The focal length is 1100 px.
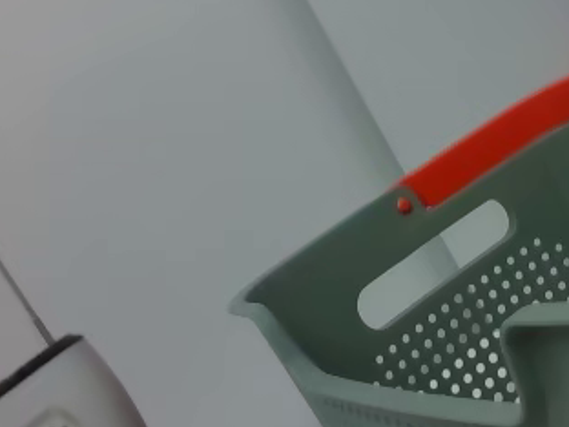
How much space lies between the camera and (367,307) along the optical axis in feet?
2.932

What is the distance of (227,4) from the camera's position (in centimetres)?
86.5

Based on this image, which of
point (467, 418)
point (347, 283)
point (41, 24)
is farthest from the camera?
point (41, 24)

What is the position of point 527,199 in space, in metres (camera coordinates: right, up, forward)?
(0.144, 0.008, 0.642)

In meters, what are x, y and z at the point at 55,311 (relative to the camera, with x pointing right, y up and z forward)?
(-0.166, -0.071, 0.841)

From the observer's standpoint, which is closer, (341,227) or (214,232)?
(341,227)

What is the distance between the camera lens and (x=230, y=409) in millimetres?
879

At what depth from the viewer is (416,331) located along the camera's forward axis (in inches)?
24.30

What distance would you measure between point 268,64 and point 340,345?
0.342 m

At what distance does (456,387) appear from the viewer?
24.45 inches

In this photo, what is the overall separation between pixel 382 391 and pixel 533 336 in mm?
131

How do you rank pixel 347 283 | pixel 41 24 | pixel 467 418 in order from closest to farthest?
pixel 467 418, pixel 347 283, pixel 41 24

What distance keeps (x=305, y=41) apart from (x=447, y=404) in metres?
0.546

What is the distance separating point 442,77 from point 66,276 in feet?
1.027

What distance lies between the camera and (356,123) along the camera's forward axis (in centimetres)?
89.9

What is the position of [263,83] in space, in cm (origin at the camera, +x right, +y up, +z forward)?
(-1.6, 10.3, 87.7)

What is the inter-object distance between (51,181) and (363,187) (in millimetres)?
242

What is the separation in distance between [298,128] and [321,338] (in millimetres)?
326

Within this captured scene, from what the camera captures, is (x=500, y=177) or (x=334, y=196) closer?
(x=500, y=177)

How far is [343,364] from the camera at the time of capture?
0.595m

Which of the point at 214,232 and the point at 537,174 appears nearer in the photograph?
the point at 537,174

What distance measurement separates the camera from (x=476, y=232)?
34.43 inches

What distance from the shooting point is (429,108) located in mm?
805
